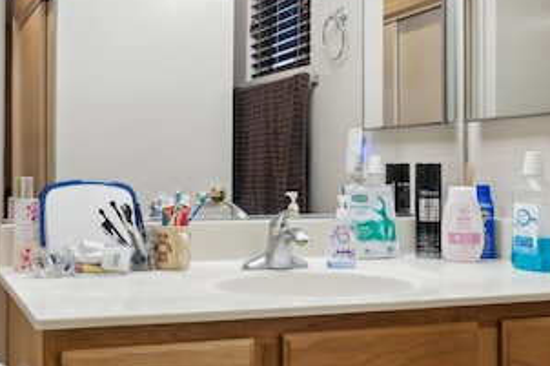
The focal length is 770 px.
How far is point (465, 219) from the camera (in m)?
1.813
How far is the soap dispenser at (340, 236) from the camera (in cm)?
175.0
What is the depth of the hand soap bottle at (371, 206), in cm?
186.4
